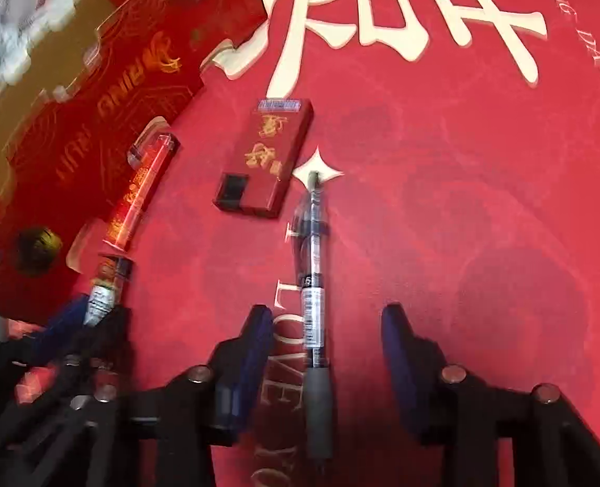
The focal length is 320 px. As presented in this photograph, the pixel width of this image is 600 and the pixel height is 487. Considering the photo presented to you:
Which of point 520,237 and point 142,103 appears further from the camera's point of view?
point 142,103

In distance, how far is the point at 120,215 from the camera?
0.172 metres

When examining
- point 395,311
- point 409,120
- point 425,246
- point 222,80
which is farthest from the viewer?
point 222,80

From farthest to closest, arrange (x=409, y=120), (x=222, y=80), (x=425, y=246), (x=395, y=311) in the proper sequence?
(x=222, y=80)
(x=409, y=120)
(x=425, y=246)
(x=395, y=311)

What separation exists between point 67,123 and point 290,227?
133 millimetres

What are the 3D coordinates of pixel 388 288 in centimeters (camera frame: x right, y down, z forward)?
(3.7, 1.9, 13.0)

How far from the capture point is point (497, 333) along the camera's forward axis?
0.365ft

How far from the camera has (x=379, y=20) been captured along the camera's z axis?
0.187 m

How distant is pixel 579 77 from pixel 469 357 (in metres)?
0.198

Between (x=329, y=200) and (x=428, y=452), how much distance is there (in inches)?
4.78

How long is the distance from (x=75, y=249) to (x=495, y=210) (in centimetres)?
23.5

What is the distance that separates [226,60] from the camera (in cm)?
21.0

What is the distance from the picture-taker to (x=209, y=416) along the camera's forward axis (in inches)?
2.83

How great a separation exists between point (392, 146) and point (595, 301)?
12.8 centimetres

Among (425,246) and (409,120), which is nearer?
(425,246)

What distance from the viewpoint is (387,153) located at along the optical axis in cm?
15.0

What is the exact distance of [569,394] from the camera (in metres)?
0.092

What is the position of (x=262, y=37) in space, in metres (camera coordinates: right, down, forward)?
(-0.032, -0.157, 0.211)

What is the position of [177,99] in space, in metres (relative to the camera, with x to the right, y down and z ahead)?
(-0.084, -0.094, 0.189)

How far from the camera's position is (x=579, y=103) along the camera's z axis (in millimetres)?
128

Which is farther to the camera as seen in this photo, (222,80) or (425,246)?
(222,80)

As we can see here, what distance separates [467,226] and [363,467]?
0.373 feet

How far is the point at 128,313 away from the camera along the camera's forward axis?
156mm
